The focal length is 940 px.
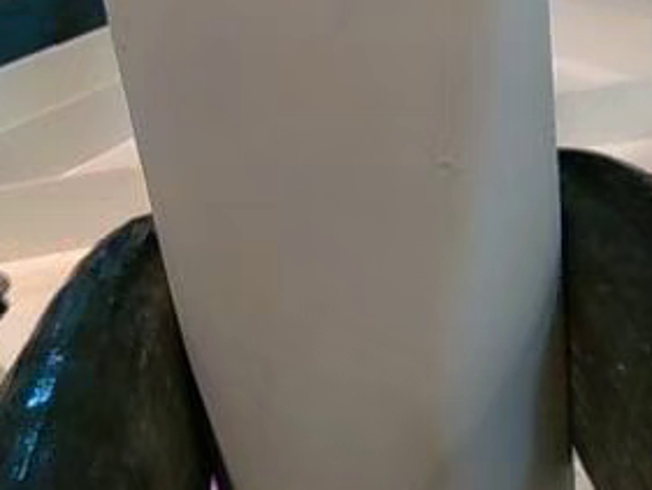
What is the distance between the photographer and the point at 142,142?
71 millimetres

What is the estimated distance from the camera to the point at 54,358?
6.9cm

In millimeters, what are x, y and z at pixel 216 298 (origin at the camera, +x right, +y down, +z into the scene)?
(-8, 4, 72)

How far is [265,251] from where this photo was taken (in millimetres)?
68

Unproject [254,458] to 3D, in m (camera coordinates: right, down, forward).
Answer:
(-0.006, 0.017, 0.077)

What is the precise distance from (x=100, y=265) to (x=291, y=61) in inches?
1.07

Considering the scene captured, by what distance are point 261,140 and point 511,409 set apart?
0.030m

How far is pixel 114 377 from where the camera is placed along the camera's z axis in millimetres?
68

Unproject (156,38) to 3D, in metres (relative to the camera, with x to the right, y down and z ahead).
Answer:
(-0.012, -0.015, 0.065)

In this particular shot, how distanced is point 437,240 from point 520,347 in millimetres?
13

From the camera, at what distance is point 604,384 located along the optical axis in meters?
0.073

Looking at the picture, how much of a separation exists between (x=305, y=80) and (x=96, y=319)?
0.082 ft

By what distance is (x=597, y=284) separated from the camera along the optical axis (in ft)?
0.238

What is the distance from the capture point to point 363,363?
0.071 meters

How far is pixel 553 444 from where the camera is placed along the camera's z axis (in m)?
0.081

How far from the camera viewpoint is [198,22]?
0.063 metres

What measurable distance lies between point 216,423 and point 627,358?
0.106 feet
